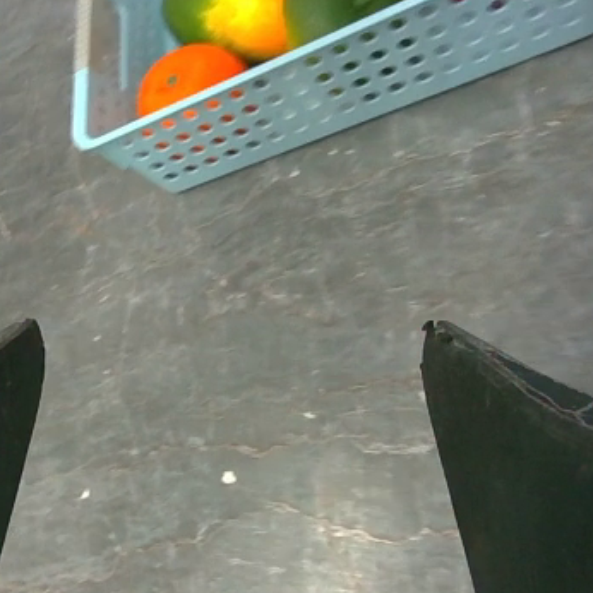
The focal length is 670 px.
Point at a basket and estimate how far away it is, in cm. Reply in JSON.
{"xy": [533, 2], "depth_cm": 31.2}
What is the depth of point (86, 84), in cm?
40.3
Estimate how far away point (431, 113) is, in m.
0.37
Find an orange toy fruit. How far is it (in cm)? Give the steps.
Location: (194, 67)
Edges: (140, 91), (229, 52)
Size in pixels = √((229 - 140)² + (91 - 52)²) = 97 px
Physical size ≈ 6.0 cm
Depth = focal length × physical size / size in pixels = 670 × 6.0 / 97 = 41.4 cm
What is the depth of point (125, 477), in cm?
38.4
